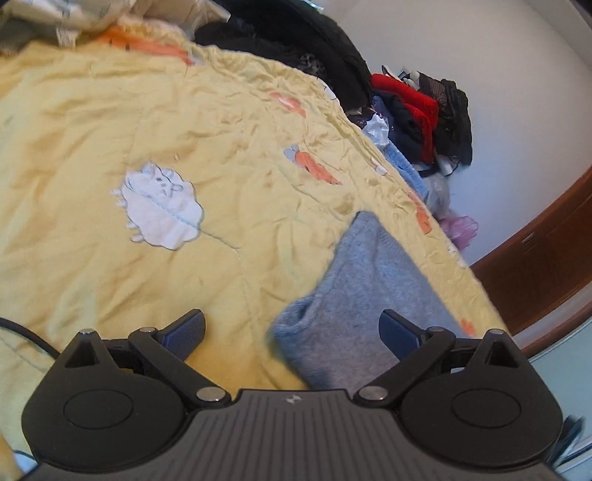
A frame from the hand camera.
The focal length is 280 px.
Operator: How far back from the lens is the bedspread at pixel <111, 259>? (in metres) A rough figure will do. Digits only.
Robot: 0.13
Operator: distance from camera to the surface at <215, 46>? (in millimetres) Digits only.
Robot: 422
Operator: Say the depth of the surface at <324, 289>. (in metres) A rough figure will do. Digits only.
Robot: 0.22
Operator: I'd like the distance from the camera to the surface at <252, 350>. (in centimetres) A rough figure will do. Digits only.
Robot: 15
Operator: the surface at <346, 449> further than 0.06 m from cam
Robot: no
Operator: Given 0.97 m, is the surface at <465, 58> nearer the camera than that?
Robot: no
